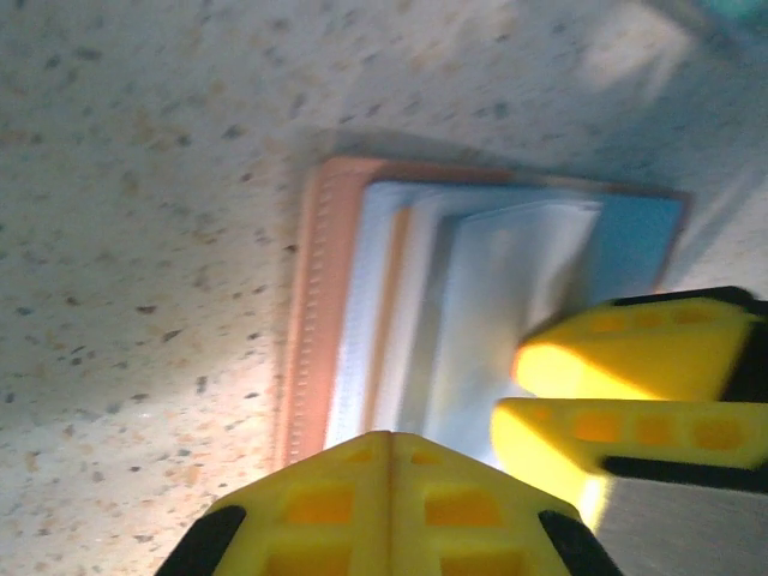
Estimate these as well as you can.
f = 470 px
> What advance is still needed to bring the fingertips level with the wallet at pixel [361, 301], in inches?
1.2 inches
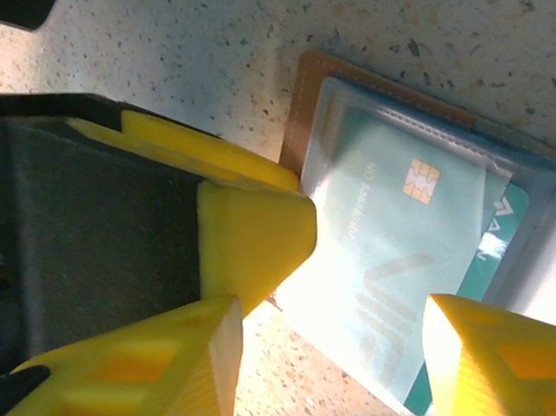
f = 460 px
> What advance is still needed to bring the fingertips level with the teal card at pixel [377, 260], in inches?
1.6 inches
